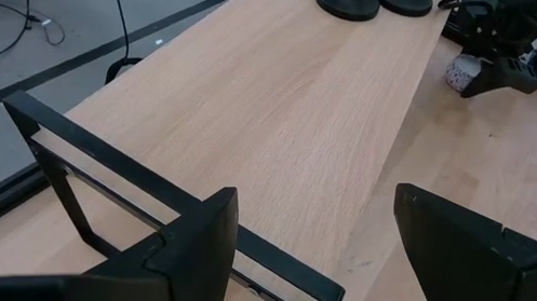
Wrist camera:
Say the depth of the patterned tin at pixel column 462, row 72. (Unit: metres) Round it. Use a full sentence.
The patterned tin at pixel column 462, row 72 sits 0.53 m from the camera.
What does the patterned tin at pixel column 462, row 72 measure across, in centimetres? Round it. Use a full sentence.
The span of the patterned tin at pixel column 462, row 72 from edge to edge is 6 cm.
